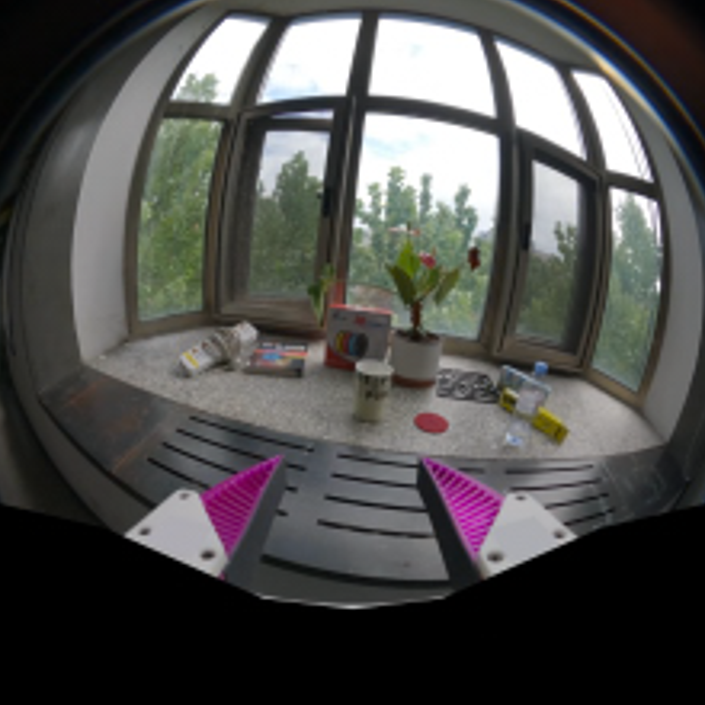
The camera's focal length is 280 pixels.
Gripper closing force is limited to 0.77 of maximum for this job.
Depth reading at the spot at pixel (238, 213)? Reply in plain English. The spot at pixel (238, 213) sits 1.132 m from the camera.
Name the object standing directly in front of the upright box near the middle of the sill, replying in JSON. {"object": "cup"}
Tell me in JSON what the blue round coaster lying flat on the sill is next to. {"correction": "The flat round piece on the sill is red, not blue", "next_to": "a pale cup, to its left"}
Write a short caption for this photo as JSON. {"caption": "A gripper with magenta ribbed fingers faces a speckled windowsill holding assorted items, with trees outside"}
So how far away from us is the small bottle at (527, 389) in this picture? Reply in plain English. The camera is separated from the small bottle at (527, 389) by 0.563 m.
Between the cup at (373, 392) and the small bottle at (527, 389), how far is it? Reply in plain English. The 3D distance between the small bottle at (527, 389) and the cup at (373, 392) comes to 0.370 m.
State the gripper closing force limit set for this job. 0.77 of maximum
